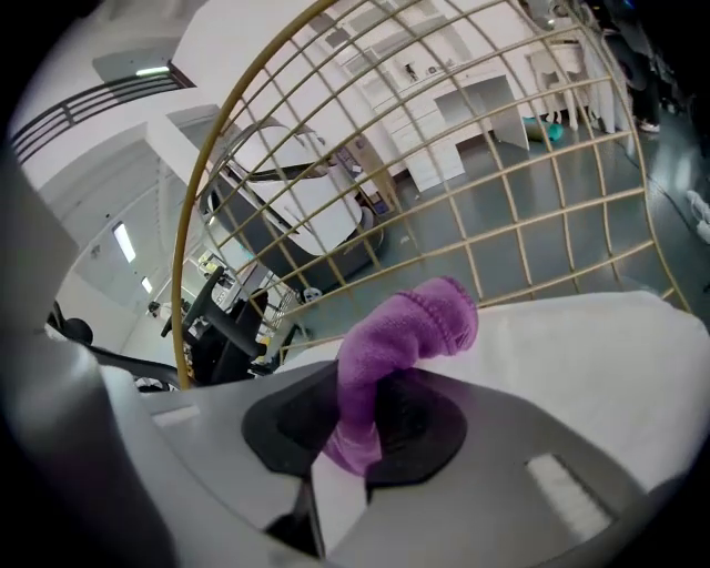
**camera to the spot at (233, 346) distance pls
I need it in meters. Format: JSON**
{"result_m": 0.471}

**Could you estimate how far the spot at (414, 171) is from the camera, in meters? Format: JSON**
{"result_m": 1.129}

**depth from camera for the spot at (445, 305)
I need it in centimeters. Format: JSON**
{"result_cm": 8.1}

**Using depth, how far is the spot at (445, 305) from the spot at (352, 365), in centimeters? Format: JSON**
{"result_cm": 5.7}

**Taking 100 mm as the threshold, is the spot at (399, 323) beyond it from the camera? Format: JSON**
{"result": false}

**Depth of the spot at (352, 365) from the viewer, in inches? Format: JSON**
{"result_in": 3.1}

